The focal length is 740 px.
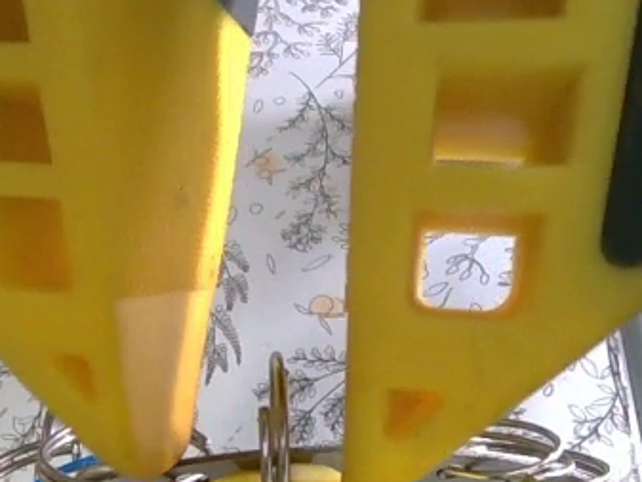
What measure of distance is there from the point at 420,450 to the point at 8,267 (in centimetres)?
4.4

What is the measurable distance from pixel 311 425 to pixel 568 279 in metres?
0.198

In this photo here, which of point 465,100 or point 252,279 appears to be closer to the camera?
point 465,100

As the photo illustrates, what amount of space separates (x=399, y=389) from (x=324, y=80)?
0.336m

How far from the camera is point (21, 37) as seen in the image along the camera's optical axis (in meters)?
0.066

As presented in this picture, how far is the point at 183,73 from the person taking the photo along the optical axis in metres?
0.085

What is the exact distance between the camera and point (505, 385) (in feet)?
0.211

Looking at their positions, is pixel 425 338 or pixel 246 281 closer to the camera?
pixel 425 338

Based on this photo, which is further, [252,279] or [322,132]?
[322,132]

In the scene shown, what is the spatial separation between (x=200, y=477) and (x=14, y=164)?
0.048 meters

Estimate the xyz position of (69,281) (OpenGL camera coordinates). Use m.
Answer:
(-0.024, -0.004, -0.071)

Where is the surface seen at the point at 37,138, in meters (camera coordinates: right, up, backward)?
(-0.027, 0.010, -0.069)

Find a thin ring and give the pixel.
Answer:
[275,437]

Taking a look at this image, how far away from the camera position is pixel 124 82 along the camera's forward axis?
7.0 centimetres

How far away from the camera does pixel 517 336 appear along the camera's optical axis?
63 millimetres

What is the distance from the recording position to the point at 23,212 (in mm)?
72

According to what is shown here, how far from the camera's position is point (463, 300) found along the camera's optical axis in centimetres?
28.4

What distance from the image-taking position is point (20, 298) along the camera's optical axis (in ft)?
0.233
